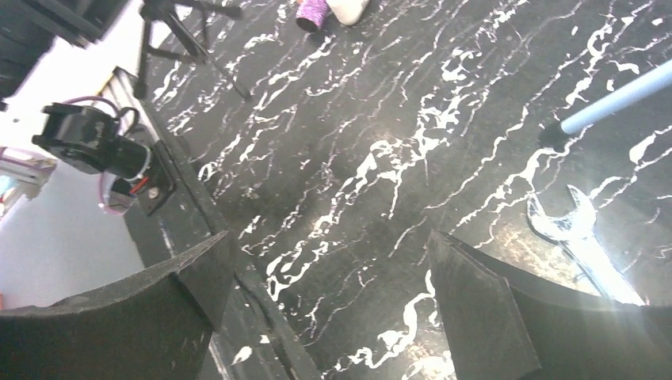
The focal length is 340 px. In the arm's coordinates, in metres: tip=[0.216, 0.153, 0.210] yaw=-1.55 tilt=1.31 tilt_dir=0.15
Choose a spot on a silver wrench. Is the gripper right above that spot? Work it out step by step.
Silver wrench: at (567, 229)
Where the gripper would land: (428, 290)
Error right in the image ≈ 0.119 m
Error up in the image ≈ 0.037 m
Image right, in the arm's axes = (cos(yaw), sin(yaw)) = (cos(-1.55), sin(-1.55)) = (0.021, -1.000)
Image up, in the arm's axes = (-sin(yaw), cos(yaw)) = (1.000, 0.021)
Move = error right · image right + error up · image up = 0.119 · (0.021, -1.000) + 0.037 · (1.000, 0.021) = (0.039, -0.118) m
Target = tip + move = (0.216, 0.153) + (0.039, -0.118) = (0.255, 0.035) m
Length of the move = √(0.039² + (-0.118)²) = 0.124 m
Lined up (within 0.02 m)? 0.124 ≥ 0.02, so no
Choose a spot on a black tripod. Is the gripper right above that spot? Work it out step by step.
Black tripod: at (196, 51)
Where the gripper would land: (428, 290)
Error right in the image ≈ -0.185 m
Error up in the image ≈ 0.244 m
Image right, in the arm's axes = (cos(yaw), sin(yaw)) = (cos(-1.55), sin(-1.55)) = (0.021, -1.000)
Image up, in the arm's axes = (-sin(yaw), cos(yaw)) = (1.000, 0.021)
Move = error right · image right + error up · image up = -0.185 · (0.021, -1.000) + 0.244 · (1.000, 0.021) = (0.240, 0.190) m
Target = tip + move = (0.216, 0.153) + (0.240, 0.190) = (0.456, 0.343) m
Length of the move = √(0.240² + 0.190²) = 0.306 m
Lined up (within 0.02 m)? 0.306 ≥ 0.02, so no
